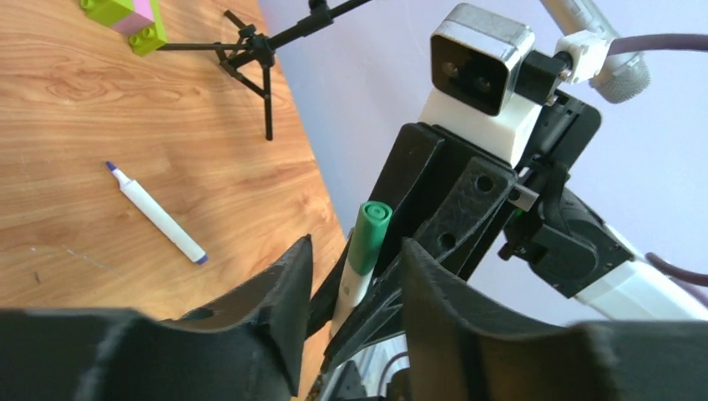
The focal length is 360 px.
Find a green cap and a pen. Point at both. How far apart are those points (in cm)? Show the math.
Green cap: at (375, 210), depth ~ 13.3 cm
Pen: at (134, 191), depth ~ 27.7 cm
Gap across the image ~ 18.1 cm
Depth gap = 27.7 - 13.3 = 14.4 cm
Straight-line distance = sqrt(gap across the image**2 + depth gap**2) = sqrt(18.1**2 + 14.4**2) = 23.1 cm
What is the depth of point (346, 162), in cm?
70.1
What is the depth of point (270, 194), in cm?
47.8
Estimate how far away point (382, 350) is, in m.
0.680
